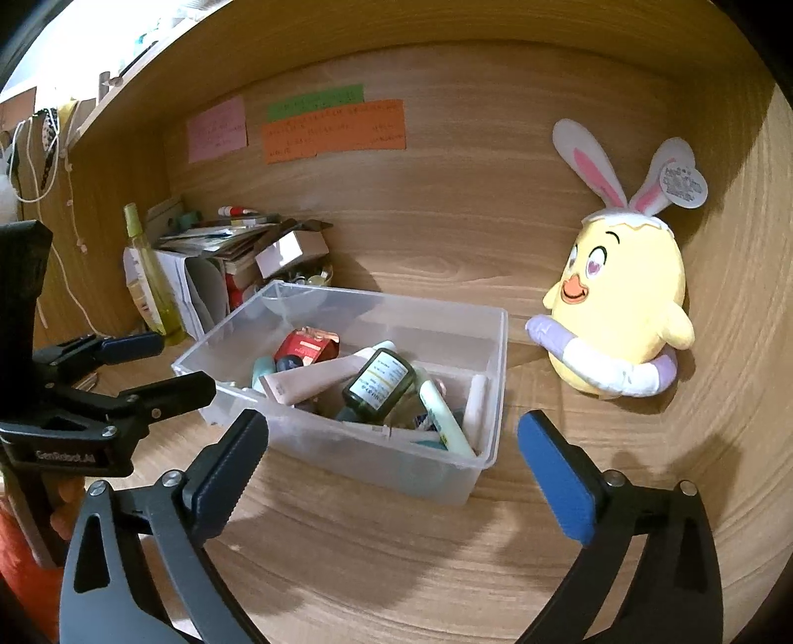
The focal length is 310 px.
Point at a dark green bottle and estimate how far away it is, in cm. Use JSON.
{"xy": [386, 376], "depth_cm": 24.2}
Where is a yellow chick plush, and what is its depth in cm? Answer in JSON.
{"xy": [615, 320], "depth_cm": 19.3}
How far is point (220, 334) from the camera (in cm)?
26.3
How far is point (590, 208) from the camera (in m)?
0.275
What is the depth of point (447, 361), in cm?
31.1
